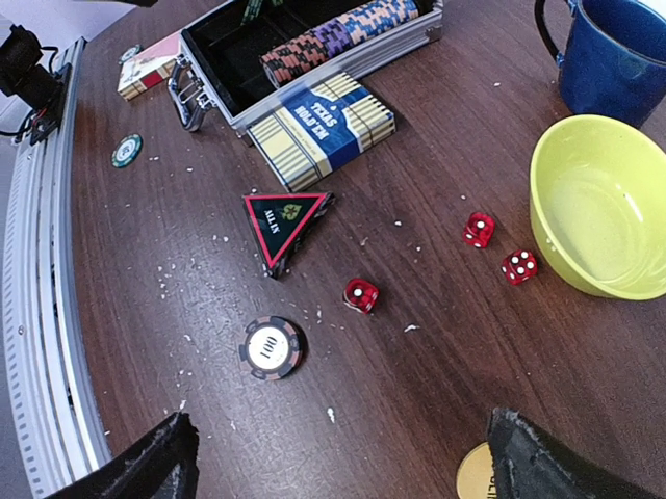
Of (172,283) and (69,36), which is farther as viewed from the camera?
(69,36)

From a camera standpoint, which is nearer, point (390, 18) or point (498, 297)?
point (498, 297)

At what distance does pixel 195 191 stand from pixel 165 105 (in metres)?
0.136

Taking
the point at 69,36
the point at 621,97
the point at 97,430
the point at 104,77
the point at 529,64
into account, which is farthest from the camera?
the point at 69,36

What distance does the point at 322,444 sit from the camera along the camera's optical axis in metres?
0.184

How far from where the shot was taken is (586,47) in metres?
0.168

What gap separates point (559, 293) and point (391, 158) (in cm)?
14.5

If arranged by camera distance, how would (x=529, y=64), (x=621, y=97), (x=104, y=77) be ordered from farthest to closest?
(x=104, y=77), (x=529, y=64), (x=621, y=97)

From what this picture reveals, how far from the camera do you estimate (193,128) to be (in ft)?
0.945

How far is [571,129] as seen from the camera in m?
0.171

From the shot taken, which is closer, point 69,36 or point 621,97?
point 621,97

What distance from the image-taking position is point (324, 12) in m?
0.318

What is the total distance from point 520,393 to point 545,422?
0.082ft

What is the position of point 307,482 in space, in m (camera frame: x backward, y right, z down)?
(-0.177, -0.018, 0.140)

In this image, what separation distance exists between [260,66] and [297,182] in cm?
15.1

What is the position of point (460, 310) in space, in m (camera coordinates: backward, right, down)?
(-0.196, 0.072, 0.037)

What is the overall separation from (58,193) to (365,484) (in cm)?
42.2

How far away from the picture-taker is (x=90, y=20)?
0.492 m

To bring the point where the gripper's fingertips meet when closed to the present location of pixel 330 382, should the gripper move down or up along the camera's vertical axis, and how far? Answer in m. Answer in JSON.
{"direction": "down", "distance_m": 0.025}

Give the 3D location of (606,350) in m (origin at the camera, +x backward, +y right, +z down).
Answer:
(-0.166, 0.163, 0.063)

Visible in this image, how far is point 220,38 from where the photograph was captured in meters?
0.319

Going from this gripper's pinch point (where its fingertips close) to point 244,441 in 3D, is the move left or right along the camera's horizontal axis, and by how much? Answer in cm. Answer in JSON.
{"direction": "left", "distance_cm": 6.1}

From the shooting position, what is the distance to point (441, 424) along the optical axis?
17.5 centimetres

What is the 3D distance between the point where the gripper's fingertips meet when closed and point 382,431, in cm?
10.5

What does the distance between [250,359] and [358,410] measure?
0.072 metres

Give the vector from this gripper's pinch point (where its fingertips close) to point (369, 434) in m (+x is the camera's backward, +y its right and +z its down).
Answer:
(-0.090, 0.016, 0.052)

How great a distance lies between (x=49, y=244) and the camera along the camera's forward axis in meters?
0.296
